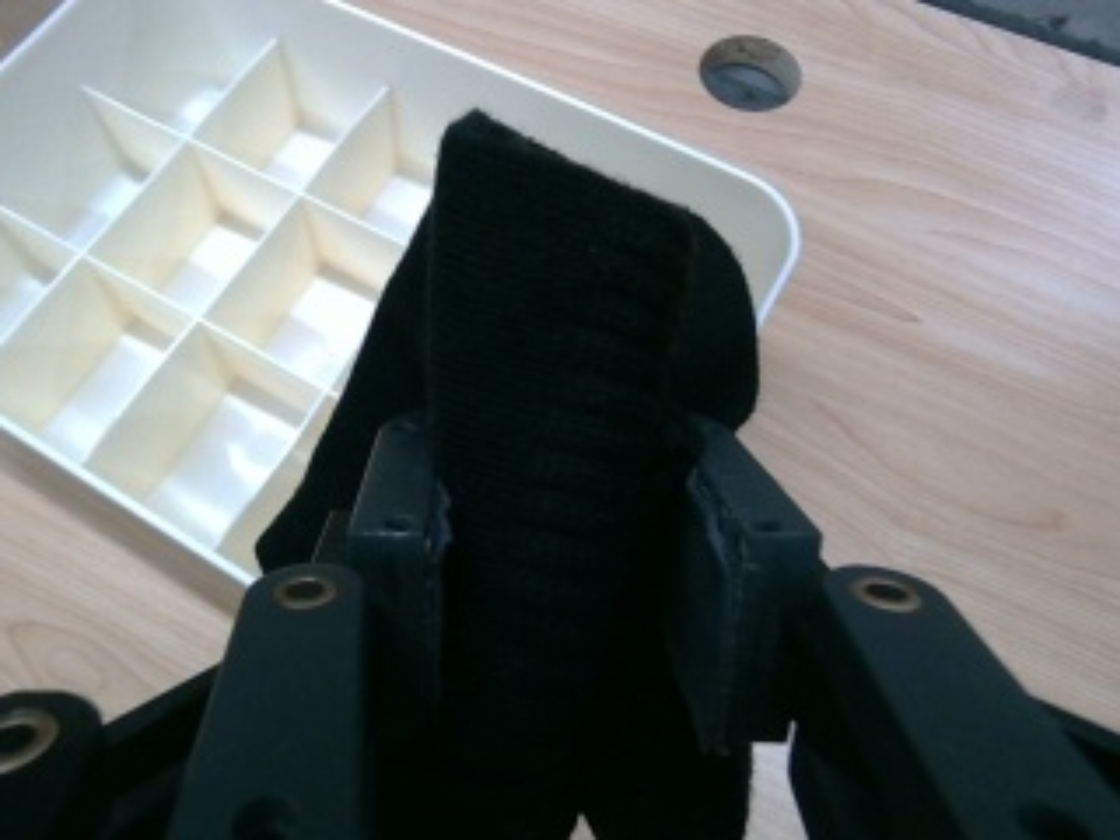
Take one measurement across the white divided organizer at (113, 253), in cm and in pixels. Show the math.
Actual size ~ 21.1 cm
Opposite edges: (140, 512), (438, 46)
Size in the image = sqrt((438 - 140)**2 + (512 - 46)**2) = 553 px
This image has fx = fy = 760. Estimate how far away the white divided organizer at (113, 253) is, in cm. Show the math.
Depth = focal length * actual size / size in the image = 760 * 21.1 / 553 = 29.0 cm
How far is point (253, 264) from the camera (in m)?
0.29
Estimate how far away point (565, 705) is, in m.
0.08
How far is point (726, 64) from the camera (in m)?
0.38
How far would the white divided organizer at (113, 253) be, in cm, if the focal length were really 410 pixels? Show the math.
Depth = focal length * actual size / size in the image = 410 * 21.1 / 553 = 15.6 cm
